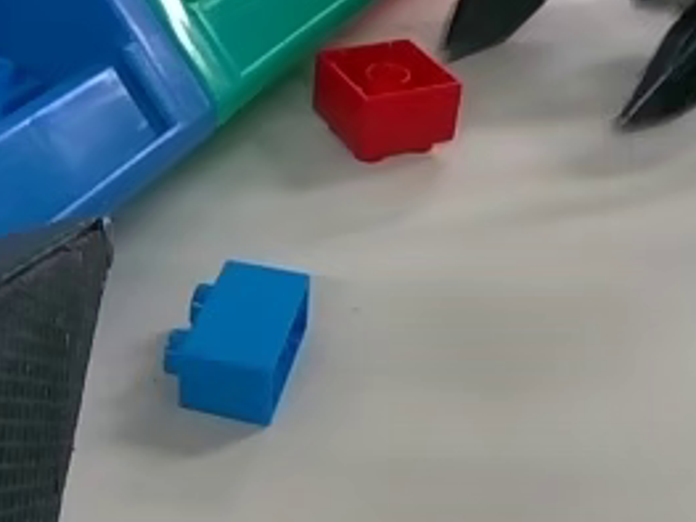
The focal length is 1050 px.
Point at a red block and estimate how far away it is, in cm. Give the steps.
Position in the image: (385, 96)
Opposite edges: (316, 109), (460, 91)
Size in the image = sqrt((460 - 316)^2 + (109 - 91)^2) = 145 px
True size: about 4.2 cm
Depth = focal length * true size / size in the image = 1050 * 4.2 / 145 = 30.4 cm
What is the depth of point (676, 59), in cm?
31.9
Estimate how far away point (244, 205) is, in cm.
27.4
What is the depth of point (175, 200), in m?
0.27
